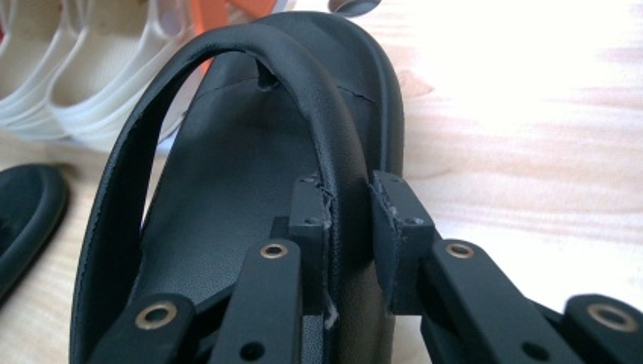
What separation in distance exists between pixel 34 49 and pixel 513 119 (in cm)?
39.9

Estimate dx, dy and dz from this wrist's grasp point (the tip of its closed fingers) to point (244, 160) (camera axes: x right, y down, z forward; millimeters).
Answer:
(-47, -18, 56)

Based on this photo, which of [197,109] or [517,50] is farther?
[517,50]

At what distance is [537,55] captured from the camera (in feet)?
0.709

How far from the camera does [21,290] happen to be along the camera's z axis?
0.783 feet

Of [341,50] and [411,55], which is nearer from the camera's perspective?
[341,50]

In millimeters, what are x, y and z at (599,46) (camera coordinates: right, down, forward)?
(177, -86, 207)

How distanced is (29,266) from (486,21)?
38.7 cm

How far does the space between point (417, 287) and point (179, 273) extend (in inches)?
4.90

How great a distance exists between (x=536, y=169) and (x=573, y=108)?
0.156 ft

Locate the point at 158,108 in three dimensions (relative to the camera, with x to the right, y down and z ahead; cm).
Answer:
(-8.4, -3.8, 17.0)

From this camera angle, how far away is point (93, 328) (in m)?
0.167

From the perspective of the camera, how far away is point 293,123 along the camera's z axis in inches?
6.52

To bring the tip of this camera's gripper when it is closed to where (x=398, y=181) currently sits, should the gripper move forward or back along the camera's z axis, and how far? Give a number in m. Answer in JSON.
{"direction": "back", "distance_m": 0.017}

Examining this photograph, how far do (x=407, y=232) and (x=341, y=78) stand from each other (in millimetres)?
110

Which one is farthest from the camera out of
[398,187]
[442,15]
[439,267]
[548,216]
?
[442,15]

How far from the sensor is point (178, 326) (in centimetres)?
5.4

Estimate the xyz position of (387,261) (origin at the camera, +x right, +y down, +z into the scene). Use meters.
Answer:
(0.016, 0.019, 0.080)

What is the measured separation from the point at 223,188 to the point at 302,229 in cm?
10.3

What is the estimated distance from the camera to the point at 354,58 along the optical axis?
16.6 cm

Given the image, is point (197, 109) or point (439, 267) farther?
point (197, 109)

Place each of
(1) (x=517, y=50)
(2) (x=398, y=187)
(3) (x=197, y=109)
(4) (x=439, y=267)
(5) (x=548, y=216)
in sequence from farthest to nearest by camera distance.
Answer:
1. (1) (x=517, y=50)
2. (3) (x=197, y=109)
3. (5) (x=548, y=216)
4. (2) (x=398, y=187)
5. (4) (x=439, y=267)

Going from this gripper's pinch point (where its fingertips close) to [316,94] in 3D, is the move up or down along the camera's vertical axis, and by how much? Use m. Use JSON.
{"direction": "up", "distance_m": 0.032}

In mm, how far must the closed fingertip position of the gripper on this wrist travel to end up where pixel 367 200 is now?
18

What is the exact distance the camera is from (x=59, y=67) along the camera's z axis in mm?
244

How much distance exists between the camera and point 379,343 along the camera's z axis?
9.3 centimetres

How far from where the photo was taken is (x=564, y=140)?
7.31 inches
